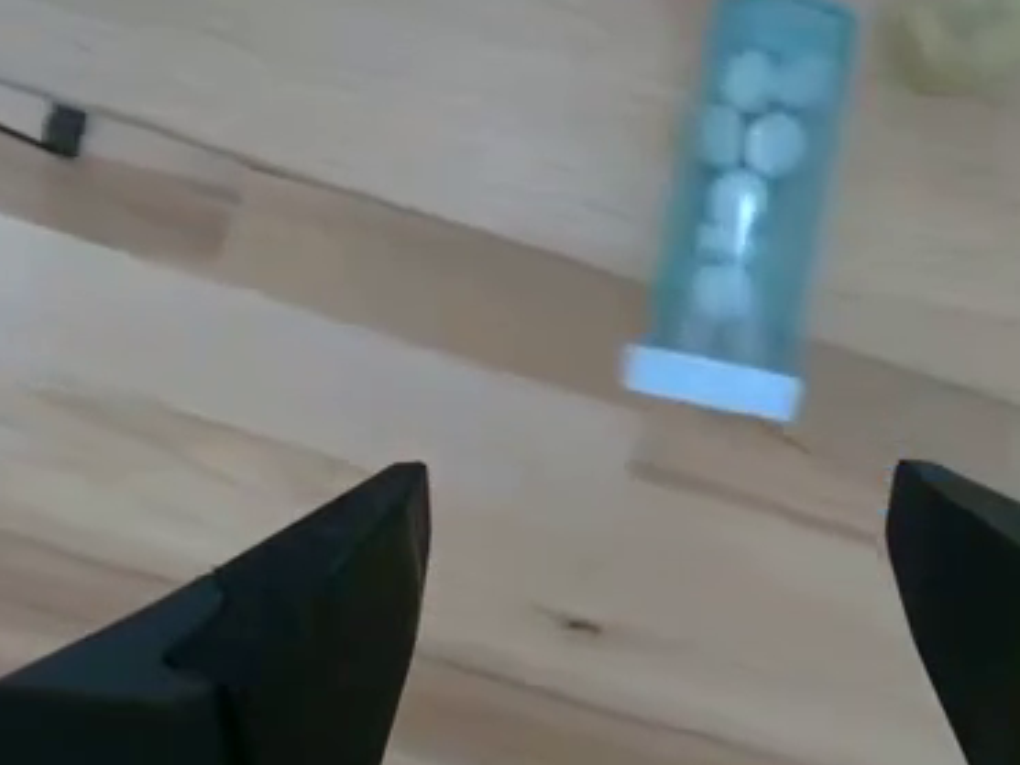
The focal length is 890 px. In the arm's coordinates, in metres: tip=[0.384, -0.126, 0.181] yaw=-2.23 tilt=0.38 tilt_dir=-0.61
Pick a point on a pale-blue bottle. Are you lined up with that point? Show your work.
Pale-blue bottle: pixel (740, 202)
Spot straight below the gripper: (623, 426)
Gap right in the image ≈ 0.014 m
Gap up in the image ≈ 0.045 m
Image right, in the arm's axes = (cos(yaw), sin(yaw)) = (cos(-2.23), sin(-2.23)) = (-0.612, -0.790)
Image up, in the arm's axes = (-sin(yaw), cos(yaw)) = (0.790, -0.612)
Move = gap right * image right + gap up * image up = 0.014 * (-0.612, -0.790) + 0.045 * (0.790, -0.612) = (0.027, -0.039) m
Target = tip + move = (0.384, -0.126) + (0.027, -0.039) = (0.411, -0.165) m
Distance to move = sqrt(0.027^2 + (-0.039)^2) = 0.047 m
Lined up (within 0.02 m)? 0.047 >= 0.02, so no
